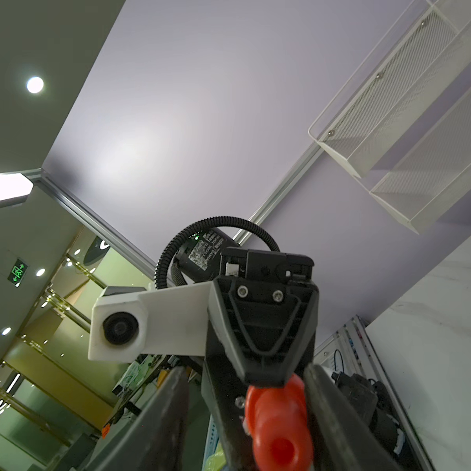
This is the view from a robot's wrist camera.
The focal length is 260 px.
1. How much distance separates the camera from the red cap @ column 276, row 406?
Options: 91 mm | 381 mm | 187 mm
91 mm
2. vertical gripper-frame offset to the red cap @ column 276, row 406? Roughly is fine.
Down 4 mm.
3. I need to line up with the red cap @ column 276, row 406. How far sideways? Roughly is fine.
Right 11 mm.
